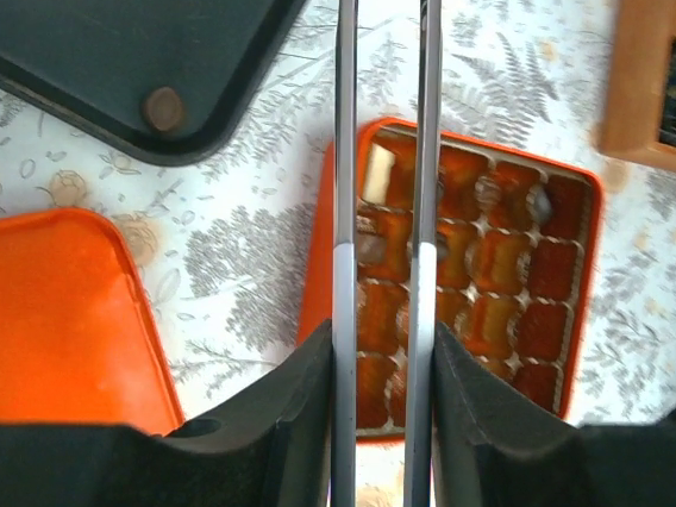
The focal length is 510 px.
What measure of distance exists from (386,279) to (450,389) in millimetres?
242

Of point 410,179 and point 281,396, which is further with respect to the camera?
point 410,179

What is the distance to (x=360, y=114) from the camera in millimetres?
331

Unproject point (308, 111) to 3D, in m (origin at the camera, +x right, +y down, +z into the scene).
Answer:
(-0.017, -0.087, 0.320)

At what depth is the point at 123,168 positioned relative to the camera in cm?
28.9

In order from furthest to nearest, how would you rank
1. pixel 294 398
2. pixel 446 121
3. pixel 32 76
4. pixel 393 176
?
pixel 446 121 → pixel 393 176 → pixel 32 76 → pixel 294 398

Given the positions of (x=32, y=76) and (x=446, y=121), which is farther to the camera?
(x=446, y=121)

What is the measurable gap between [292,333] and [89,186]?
0.14 meters

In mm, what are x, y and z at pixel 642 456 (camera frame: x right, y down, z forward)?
(20, 13, 31)

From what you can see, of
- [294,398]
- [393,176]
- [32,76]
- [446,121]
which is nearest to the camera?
[294,398]

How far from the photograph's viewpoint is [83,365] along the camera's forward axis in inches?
11.33

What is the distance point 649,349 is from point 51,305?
472 mm

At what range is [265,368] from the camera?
1.067ft

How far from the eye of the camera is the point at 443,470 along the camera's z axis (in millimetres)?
87

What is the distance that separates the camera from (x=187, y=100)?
29.4 centimetres

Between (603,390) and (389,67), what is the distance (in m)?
0.33

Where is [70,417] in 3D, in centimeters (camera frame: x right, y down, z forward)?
(-14.2, 8.8, 28.8)

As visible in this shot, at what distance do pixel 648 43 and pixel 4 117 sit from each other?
0.42 m

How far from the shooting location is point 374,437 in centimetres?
30.1

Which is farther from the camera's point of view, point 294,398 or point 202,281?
point 202,281

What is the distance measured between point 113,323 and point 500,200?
24.1 centimetres

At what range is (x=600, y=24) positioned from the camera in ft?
1.28

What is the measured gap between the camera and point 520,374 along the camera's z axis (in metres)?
0.35
